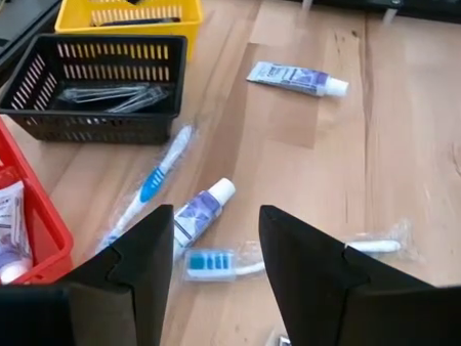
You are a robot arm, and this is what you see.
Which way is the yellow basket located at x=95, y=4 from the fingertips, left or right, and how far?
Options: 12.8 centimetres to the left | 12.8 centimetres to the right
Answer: 12.8 centimetres to the left
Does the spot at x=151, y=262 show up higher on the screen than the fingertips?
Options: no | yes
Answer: no
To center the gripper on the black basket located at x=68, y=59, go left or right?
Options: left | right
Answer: left
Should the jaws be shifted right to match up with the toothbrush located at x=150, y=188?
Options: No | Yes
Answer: No
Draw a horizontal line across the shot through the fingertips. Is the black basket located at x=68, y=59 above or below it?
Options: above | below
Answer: above
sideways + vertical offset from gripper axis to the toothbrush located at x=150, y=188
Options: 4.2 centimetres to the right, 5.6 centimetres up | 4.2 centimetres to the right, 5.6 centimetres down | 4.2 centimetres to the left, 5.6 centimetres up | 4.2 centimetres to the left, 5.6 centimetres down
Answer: 4.2 centimetres to the left, 5.6 centimetres down
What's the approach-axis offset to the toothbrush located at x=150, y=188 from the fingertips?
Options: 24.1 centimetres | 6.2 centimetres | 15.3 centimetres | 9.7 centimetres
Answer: 15.3 centimetres
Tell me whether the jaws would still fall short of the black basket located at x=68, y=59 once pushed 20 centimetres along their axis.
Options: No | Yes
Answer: Yes
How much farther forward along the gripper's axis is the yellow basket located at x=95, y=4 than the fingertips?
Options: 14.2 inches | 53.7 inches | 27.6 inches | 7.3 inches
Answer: 14.2 inches
